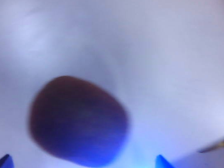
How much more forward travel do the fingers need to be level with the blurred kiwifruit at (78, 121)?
roughly 0.064 m
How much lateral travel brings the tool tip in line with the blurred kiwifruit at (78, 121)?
0.012 m left
